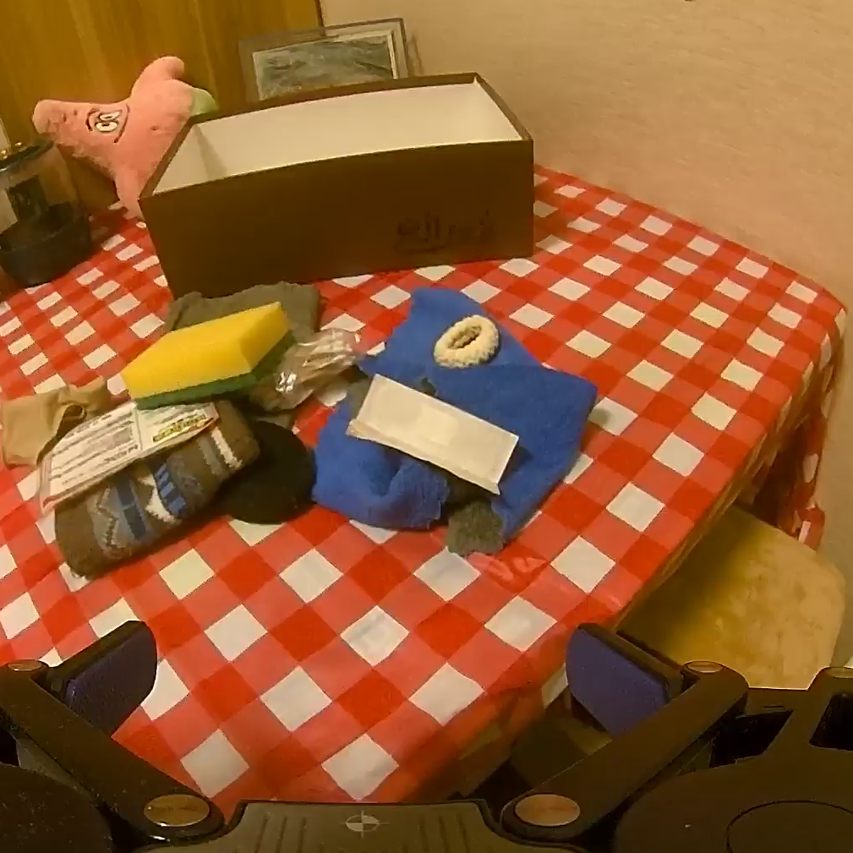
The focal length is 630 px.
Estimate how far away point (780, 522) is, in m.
0.61
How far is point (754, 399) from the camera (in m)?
0.40
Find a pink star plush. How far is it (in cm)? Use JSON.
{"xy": [125, 138], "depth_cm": 64.7}
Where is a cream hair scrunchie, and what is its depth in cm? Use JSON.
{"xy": [468, 343], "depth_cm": 46.3}
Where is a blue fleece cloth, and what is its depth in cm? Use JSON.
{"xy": [374, 484], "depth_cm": 36.1}
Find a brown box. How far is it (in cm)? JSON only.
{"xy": [412, 172], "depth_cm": 47.8}
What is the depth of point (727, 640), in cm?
47.7
